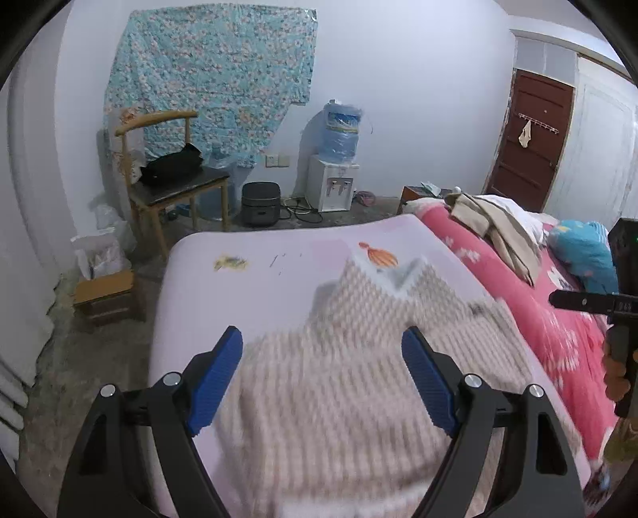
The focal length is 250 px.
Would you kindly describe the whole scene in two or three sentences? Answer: This is a bedroom with white walls and a grey floor, where a pale bed with a beige knitted garment lies in front of the gripper and a second bed with bright pink bedding is on the right. Along the back are a wooden chair with a black bag on it, a water dispenser with a blue bottle and a dark brown door. A blue floral cloth hangs on the wall above the chair.
Tell me the distance from the camera to the lilac sheet located at 279,255. Answer: about 1.4 ft
Tell me how far into the scene the spot at pixel 204,444 sits, measured from the camera. Answer: about 0.6 ft
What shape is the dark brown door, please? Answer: A tall rectangle
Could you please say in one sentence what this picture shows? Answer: A gripper with two dark, blue-padded fingers is held over a bed with a beige knitted garment on it, in a white-walled bedroom.
